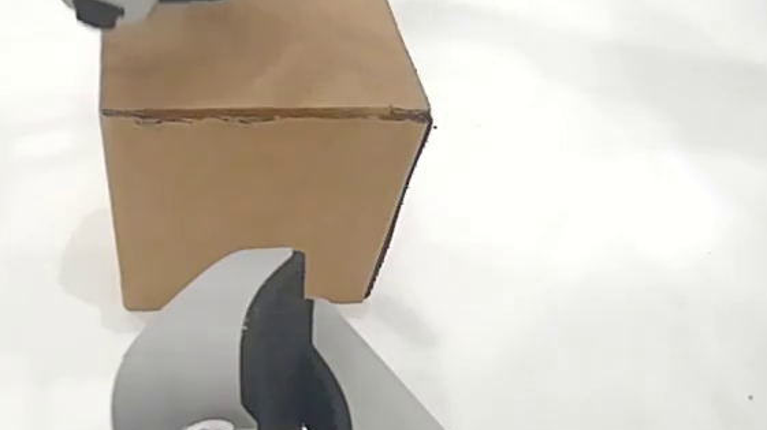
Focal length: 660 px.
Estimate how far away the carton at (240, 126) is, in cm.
16.4
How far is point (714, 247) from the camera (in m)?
0.271
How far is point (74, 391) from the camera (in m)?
0.198
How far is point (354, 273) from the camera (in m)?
0.210
